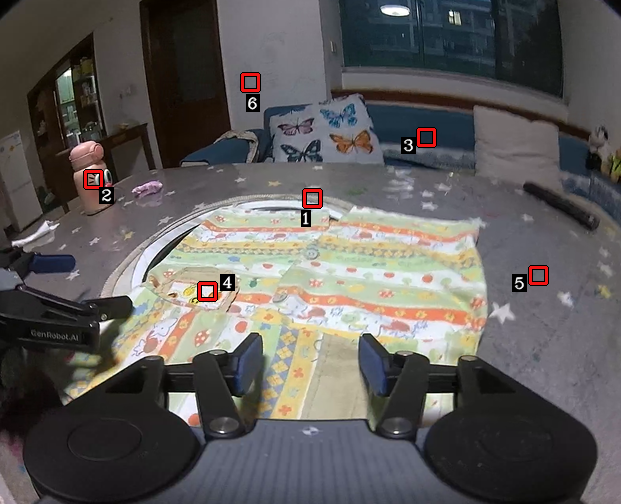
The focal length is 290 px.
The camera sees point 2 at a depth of 45.6 cm.
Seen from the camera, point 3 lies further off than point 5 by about 136.8 cm.
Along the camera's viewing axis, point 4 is 24.8 cm out.
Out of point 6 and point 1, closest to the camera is point 1.
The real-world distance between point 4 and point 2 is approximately 44.1 cm.
